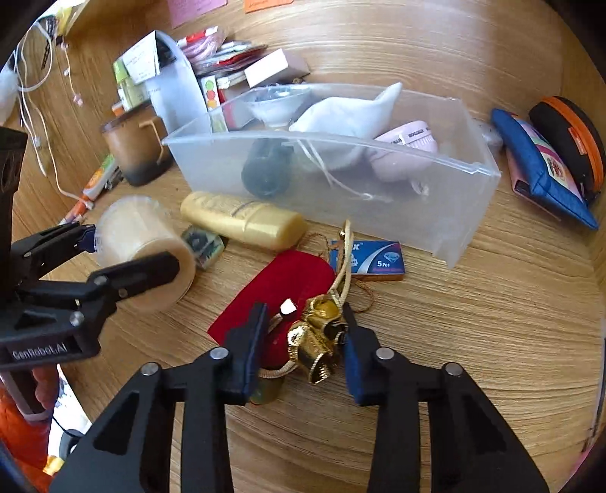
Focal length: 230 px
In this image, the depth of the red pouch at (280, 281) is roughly one hundred thirty-one millimetres.
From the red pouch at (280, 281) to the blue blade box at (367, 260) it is fifty-seven millimetres.
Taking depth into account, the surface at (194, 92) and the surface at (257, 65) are one hundred three millimetres apart.
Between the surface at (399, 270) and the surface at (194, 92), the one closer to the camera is the surface at (399, 270).
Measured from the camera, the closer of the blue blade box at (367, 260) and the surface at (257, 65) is the blue blade box at (367, 260).
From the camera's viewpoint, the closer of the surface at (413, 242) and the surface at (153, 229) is the surface at (153, 229).
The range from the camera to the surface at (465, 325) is one hundred eleven millimetres.
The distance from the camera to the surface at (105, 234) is one hundred four millimetres.
